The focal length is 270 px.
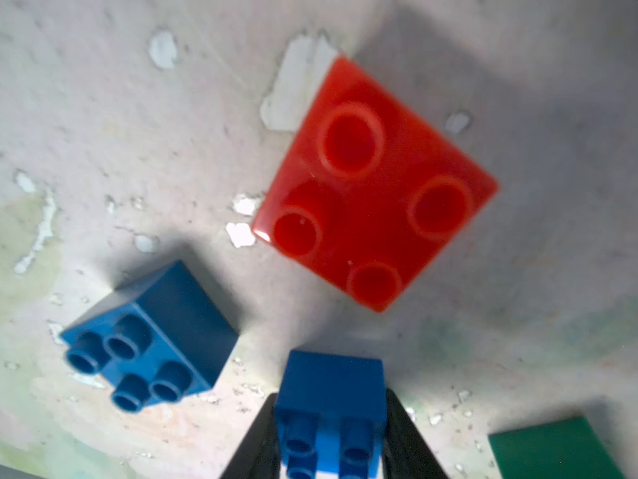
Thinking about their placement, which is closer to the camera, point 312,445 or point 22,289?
point 312,445

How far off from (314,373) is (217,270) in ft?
0.140

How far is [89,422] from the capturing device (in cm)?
13.3

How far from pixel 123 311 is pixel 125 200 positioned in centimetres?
2.9

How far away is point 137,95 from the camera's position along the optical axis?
6.4 centimetres

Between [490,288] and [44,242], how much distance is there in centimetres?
13.5

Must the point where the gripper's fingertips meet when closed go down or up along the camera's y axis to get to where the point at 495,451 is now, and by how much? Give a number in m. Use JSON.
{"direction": "down", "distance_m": 0.017}

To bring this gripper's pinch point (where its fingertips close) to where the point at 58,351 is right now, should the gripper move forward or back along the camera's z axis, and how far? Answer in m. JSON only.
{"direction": "forward", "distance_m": 0.017}

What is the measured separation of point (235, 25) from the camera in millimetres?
55

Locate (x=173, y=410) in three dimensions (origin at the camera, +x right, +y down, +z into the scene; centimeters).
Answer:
(-6.4, 7.1, 11.8)

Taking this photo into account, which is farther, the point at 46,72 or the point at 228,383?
the point at 228,383

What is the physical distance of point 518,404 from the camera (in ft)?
0.289

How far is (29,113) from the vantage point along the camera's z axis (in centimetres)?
7.0

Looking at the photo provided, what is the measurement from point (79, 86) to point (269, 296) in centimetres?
6.7

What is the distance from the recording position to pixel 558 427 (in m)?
0.088

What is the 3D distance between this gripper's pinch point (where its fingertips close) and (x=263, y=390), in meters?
0.026

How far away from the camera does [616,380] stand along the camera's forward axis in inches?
3.07

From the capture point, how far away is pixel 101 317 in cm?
6.9

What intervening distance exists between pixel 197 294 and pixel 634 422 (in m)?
0.146

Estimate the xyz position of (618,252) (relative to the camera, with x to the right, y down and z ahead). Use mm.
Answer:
(72, 3, 63)

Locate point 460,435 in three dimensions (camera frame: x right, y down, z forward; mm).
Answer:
(54, 69, 99)

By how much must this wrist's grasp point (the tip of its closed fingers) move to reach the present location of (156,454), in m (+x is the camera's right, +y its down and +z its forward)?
(-0.087, 0.051, 0.044)

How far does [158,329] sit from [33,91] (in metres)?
0.061

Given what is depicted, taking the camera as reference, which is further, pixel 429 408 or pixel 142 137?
pixel 429 408

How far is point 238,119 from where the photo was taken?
0.063m
